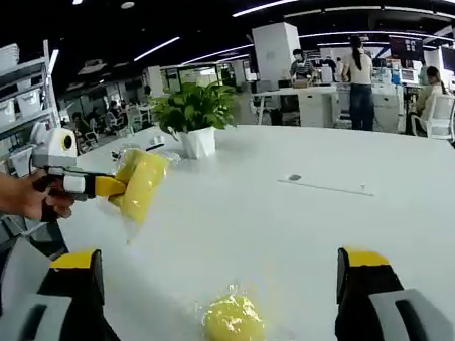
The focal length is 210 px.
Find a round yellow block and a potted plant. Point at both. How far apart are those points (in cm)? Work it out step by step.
Round yellow block: at (235, 328), depth ≈ 20.3 cm
Potted plant: at (192, 112), depth ≈ 78.2 cm
Offset across the image ≈ 40.9 cm
Depth offset = 78.2 - 20.3 = 57.9 cm
Straight-line distance = √(offset across the image² + depth offset²) = √(40.9² + 57.9²) = 70.9 cm
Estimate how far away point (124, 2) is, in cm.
250.2
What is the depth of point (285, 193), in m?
0.556
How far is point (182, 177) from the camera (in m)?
0.780
